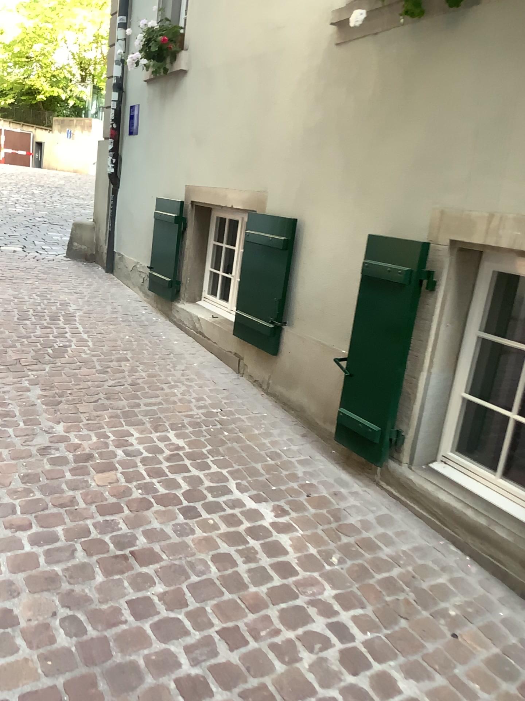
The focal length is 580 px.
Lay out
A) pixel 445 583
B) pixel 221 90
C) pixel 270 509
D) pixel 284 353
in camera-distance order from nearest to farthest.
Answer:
pixel 445 583 < pixel 270 509 < pixel 284 353 < pixel 221 90

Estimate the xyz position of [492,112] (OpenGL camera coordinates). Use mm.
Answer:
(883, 882, -2230)

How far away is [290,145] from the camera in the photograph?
3.50 metres

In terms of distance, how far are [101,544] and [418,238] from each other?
1.83m

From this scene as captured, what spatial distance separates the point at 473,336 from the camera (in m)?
2.61

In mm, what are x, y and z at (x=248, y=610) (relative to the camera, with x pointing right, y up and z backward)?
(-40, -847, -1844)

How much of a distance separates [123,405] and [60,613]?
1560 mm

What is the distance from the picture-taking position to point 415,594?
206 centimetres

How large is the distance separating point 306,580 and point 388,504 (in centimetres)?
74

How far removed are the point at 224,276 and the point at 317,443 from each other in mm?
1934

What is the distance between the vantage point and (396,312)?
255 cm

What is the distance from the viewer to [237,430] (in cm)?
314

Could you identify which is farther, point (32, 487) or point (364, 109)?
point (364, 109)

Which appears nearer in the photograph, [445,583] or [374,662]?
[374,662]

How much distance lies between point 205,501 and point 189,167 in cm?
323

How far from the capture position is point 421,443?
2.69 m

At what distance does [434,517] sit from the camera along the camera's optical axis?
97.3 inches

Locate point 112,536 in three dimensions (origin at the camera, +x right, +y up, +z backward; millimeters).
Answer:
(-532, -689, -2072)

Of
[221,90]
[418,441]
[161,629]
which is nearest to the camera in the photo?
[161,629]

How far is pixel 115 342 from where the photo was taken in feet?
13.8

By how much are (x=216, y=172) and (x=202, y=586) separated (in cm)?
325

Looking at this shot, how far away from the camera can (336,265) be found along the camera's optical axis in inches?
123

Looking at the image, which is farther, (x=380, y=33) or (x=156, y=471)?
(x=380, y=33)
